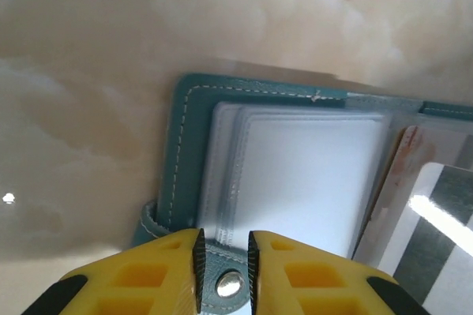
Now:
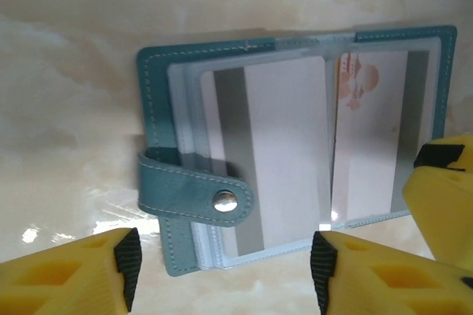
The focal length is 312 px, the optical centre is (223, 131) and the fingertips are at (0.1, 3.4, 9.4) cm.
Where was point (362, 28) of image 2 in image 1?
[432, 98]
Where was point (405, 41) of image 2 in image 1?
[468, 122]
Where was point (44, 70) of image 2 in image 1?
[22, 128]
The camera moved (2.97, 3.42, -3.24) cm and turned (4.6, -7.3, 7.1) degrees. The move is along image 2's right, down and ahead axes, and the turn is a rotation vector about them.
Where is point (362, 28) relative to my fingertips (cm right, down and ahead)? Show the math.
Same point in image 1: (432, 98)
Lens distortion: small
Corrected for the turn = (432, 98) rotated by (-4.6, 7.3, -7.1) degrees = (488, 91)
Parallax in x = 488 - 362 = 126 px
Pixels from centre = 488 - 223 = 265 px
Depth = (focal length * move right - pixels from centre * move ahead) / parallax = (312 * 2.97 - 265 * (-3.24)) / 126 = (926.64 - (-858.6)) / 126 = 1785.24 / 126 = 14.2 cm
Right of the camera = (x - centre x) * depth / focal length = (362 - 223) * 14.2 / 312 = 6.3 cm
Down from the camera = (y - centre y) * depth / focal length = (28 - 131) * 14.2 / 312 = -4.7 cm
From the fingertips = (right, down, depth) - fingertips = (6.3, -4.7, 14.2) - (0.1, 3.4, 9.4) = (6.2, -8.1, 4.8) cm
If I closed now, would that point be between the fingertips? no
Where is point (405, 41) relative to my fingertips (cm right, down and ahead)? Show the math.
Same point in image 1: (468, 122)
Lens distortion: small
Corrected for the turn = (468, 122) rotated by (-4.6, 7.3, -7.1) degrees = (537, 111)
Parallax in x = 537 - 405 = 132 px
Pixels from centre = 537 - 223 = 314 px
Depth = (focal length * move right - pixels from centre * move ahead) / parallax = (312 * 2.97 - 314 * (-3.24)) / 132 = (926.64 - (-1017.36)) / 132 = 1944 / 132 = 14.7 cm
Right of the camera = (x - centre x) * depth / focal length = (405 - 223) * 14.7 / 312 = 8.6 cm
Down from the camera = (y - centre y) * depth / focal length = (41 - 131) * 14.7 / 312 = -4.2 cm
From the fingertips = (right, down, depth) - fingertips = (8.6, -4.2, 14.7) - (0.1, 3.4, 9.4) = (8.5, -7.6, 5.3) cm
If I closed now, would that point be between the fingertips? no
